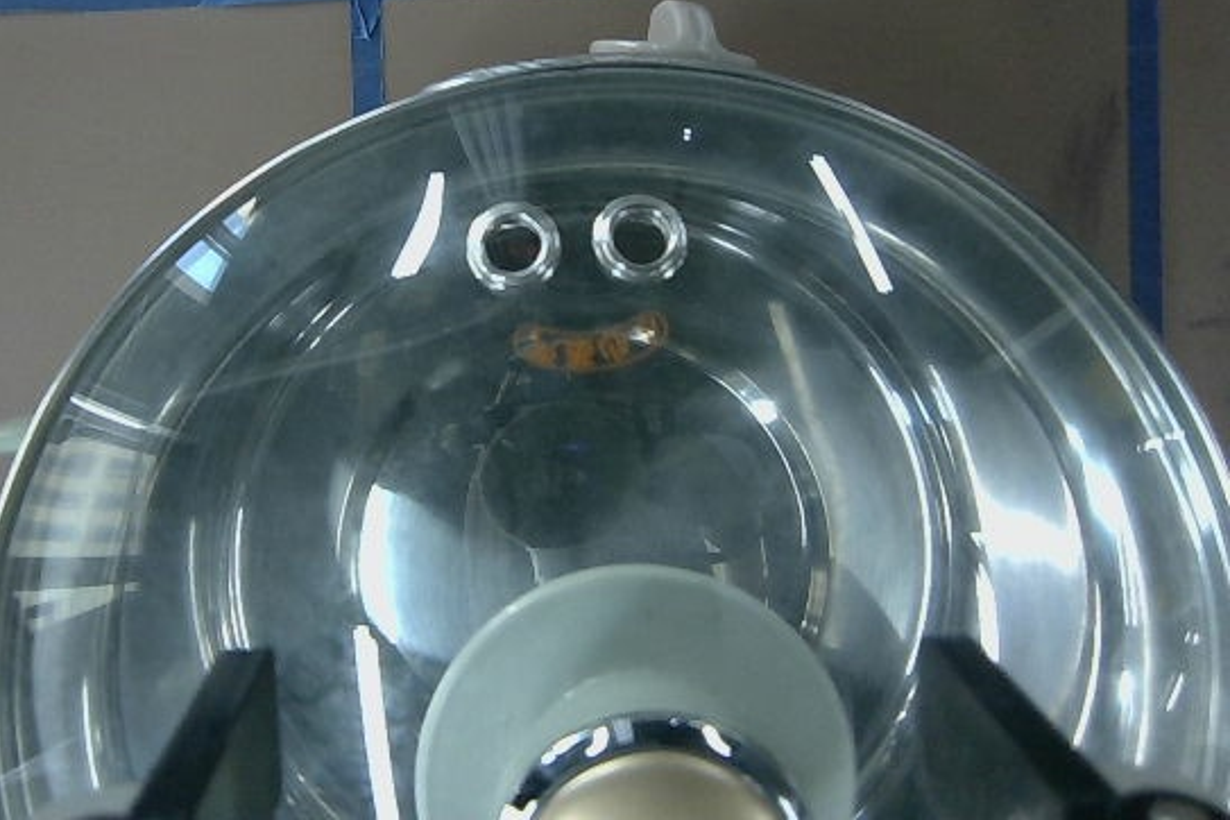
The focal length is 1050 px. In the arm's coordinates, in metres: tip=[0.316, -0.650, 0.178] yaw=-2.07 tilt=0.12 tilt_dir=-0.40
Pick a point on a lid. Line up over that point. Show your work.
Lid: at (562, 413)
Spot straight below the gripper: (589, 662)
Offset right in the picture ≈ 0.000 m
Offset up in the picture ≈ 0.024 m
Picture right, in the arm's axes = (cos(yaw), sin(yaw)) = (cos(-2.07), sin(-2.07)) = (-0.479, -0.878)
Picture up, in the arm's axes = (-sin(yaw), cos(yaw)) = (0.878, -0.479)
Move = offset right × picture right + offset up × picture up = 0.000 × (-0.479, -0.878) + 0.024 × (0.878, -0.479) = (0.021, -0.011) m
Target = tip + move = (0.316, -0.650) + (0.021, -0.011) = (0.337, -0.661) m
Length of the move = √(0.021² + (-0.011)²) = 0.024 m
Already lined up (within 0.02 m)? 0.024 ≥ 0.02, so no
